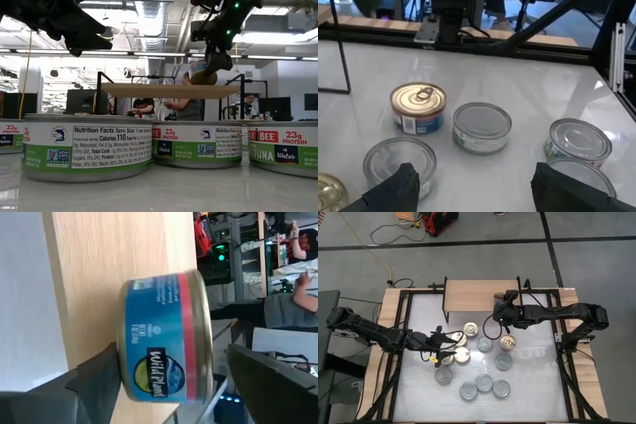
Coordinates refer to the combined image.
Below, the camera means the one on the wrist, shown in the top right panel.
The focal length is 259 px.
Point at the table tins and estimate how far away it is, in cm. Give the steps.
Position in the image: (482, 128)
Edges: (452, 128), (510, 128)
Apparent span = 510 - 452 = 58 px
Physical span: about 8.3 cm
Depth = focal length * physical span / apparent span = 259 * 8.3 / 58 = 37.1 cm
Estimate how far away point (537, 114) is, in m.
0.457
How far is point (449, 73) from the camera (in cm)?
54.7
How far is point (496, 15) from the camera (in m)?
2.257
